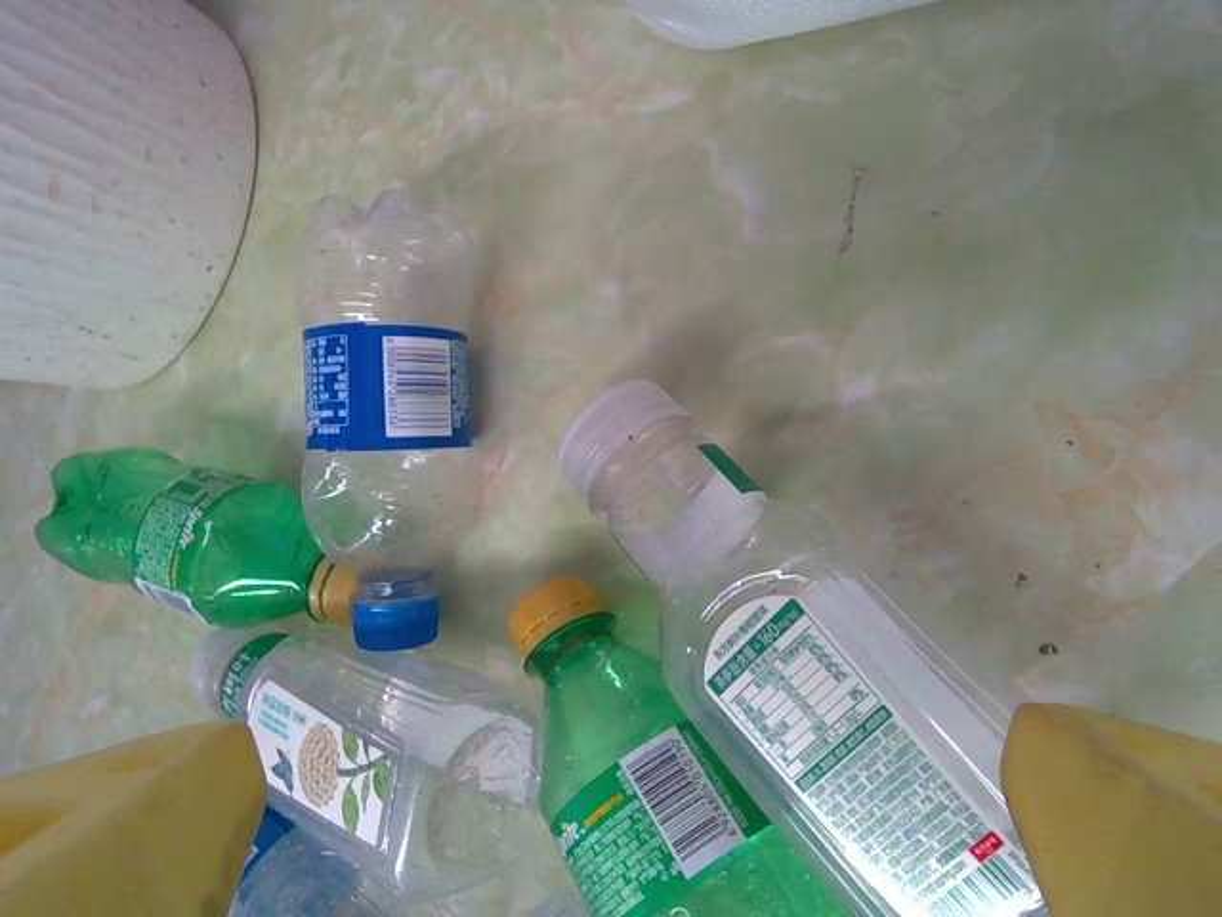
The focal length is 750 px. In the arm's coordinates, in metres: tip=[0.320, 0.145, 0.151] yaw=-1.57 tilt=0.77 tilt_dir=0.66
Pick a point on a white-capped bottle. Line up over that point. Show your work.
White-capped bottle: at (821, 698)
Spot straight below the gripper: (816, 673)
Offset right in the picture ≈ 0.001 m
Offset up in the picture ≈ -0.005 m
Picture right, in the arm's axes = (cos(yaw), sin(yaw)) = (cos(-1.57), sin(-1.57)) = (0.001, -1.000)
Picture up, in the arm's axes = (-sin(yaw), cos(yaw)) = (1.000, 0.001)
Move = offset right · picture right + offset up · picture up = 0.001 · (0.001, -1.000) + (-0.005) · (1.000, 0.001) = (-0.005, -0.001) m
Goal = tip + move = (0.320, 0.145) + (-0.005, -0.001) = (0.315, 0.144) m
Length of the move = √((-0.005)² + (-0.001)²) = 0.005 m
Lined up already (within 0.02 m)? 0.005 < 0.02, so yes
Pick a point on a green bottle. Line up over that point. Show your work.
Green bottle: at (621, 774)
Spot straight below the gripper: (816, 673)
Offset right in the picture ≈ -0.052 m
Offset up in the picture ≈ -0.028 m
Picture right, in the arm's axes = (cos(yaw), sin(yaw)) = (cos(-1.57), sin(-1.57)) = (0.001, -1.000)
Picture up, in the arm's axes = (-sin(yaw), cos(yaw)) = (1.000, 0.001)
Move = offset right · picture right + offset up · picture up = -0.052 · (0.001, -1.000) + (-0.028) · (1.000, 0.001) = (-0.028, 0.052) m
Goal = tip + move = (0.320, 0.145) + (-0.028, 0.052) = (0.292, 0.197) m
Length of the move = √((-0.028)² + 0.052²) = 0.059 m
Lined up already (within 0.02 m)? 0.059 ≥ 0.02, so no
